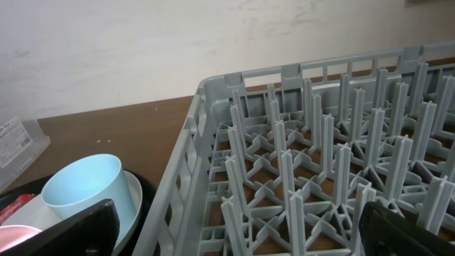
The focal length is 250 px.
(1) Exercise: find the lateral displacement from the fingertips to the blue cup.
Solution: 163mm left
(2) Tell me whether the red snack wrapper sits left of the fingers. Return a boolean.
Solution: true
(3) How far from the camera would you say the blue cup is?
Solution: 281mm
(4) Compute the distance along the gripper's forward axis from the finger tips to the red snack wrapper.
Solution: 211mm
